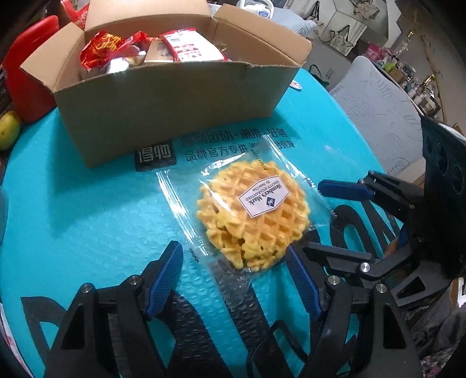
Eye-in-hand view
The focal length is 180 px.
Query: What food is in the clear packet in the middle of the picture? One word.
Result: Waffle
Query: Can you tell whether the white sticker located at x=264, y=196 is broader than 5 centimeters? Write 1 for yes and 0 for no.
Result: 0
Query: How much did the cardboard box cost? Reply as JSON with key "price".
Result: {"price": "can't tell from the photo"}
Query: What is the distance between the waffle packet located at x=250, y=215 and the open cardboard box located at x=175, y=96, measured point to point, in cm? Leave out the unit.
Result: 10.3
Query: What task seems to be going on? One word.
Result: Packing
